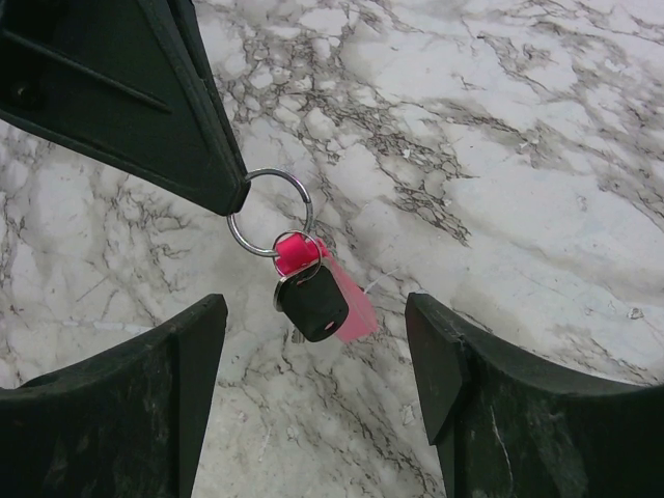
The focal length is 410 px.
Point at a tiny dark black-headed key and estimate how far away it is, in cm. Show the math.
Location: (312, 301)
Endpoints: (288, 317), (339, 289)
Span in the image = √((339 - 288)² + (317 - 289)²) = 58 px
Real span ≈ 2.1 cm
Distance = focal length × real span / span in the image = 410 × 2.1 / 58 = 14.8 cm
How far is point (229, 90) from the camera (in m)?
0.396
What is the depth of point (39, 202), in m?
0.374
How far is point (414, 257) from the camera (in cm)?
27.7
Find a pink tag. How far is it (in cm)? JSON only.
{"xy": [298, 251], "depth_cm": 14.0}
